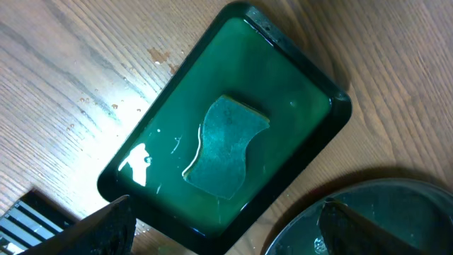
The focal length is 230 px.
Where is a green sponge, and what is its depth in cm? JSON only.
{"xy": [233, 123], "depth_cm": 26.7}
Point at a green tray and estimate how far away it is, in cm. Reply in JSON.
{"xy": [244, 64], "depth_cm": 27.7}
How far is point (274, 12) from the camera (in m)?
0.27
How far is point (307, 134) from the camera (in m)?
0.31
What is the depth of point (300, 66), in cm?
28.0
